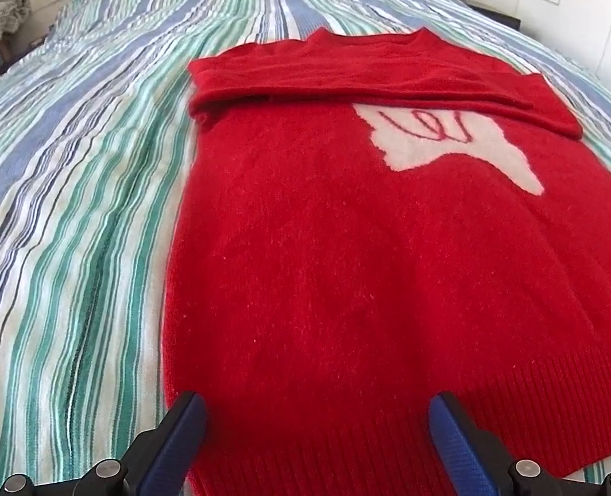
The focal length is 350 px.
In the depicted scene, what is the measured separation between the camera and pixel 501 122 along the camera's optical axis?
9.91 inches

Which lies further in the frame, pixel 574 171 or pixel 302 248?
pixel 574 171

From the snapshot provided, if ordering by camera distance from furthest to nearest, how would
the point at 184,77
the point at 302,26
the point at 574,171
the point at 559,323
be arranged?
the point at 302,26, the point at 184,77, the point at 574,171, the point at 559,323

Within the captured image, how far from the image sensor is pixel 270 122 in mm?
241

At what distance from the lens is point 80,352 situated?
128 millimetres

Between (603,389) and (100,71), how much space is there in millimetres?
639

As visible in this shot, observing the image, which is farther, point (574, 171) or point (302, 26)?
point (302, 26)

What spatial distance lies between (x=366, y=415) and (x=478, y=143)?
20.5cm

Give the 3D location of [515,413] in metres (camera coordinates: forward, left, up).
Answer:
(0.103, -0.077, -0.057)

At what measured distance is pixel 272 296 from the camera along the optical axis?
139 mm

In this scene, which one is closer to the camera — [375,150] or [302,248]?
[302,248]

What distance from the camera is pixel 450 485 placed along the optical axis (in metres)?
0.09

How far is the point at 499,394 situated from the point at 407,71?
0.987ft

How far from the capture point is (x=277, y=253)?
0.15 meters

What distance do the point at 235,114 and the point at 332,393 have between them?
21.7cm

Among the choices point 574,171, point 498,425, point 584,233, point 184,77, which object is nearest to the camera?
point 498,425

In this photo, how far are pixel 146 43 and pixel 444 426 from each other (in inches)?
27.53

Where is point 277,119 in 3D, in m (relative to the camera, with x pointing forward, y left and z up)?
(0.243, 0.020, 0.093)

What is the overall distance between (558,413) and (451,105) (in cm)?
24.6

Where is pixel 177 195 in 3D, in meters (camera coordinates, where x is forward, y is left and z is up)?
(0.202, 0.076, 0.033)

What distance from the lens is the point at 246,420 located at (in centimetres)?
10.8

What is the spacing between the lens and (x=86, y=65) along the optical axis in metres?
0.49

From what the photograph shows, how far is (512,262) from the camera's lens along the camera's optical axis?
145mm
